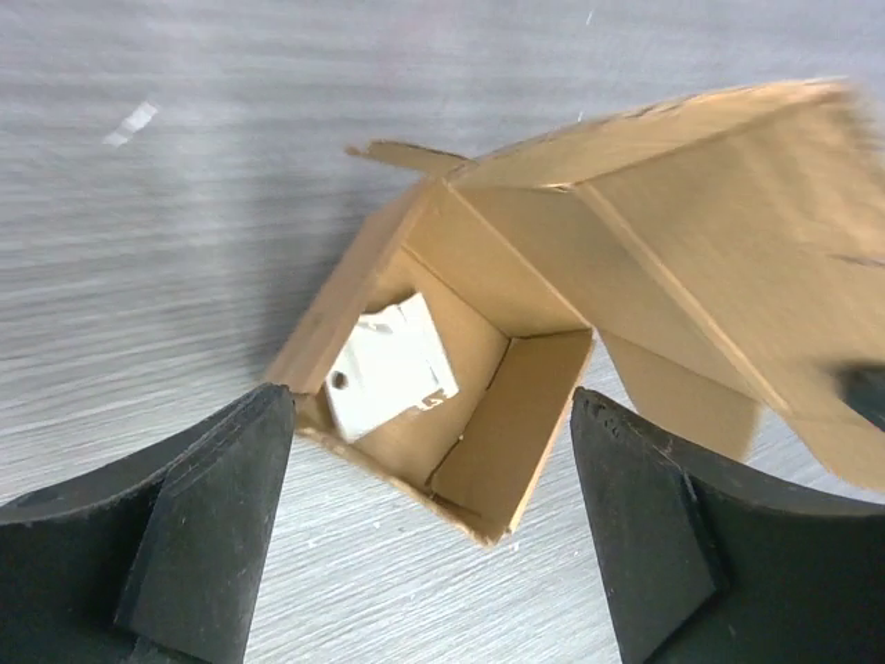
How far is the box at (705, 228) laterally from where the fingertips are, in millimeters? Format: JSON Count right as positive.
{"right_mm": 62}
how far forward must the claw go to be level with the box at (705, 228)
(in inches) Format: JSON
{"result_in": 0.5}
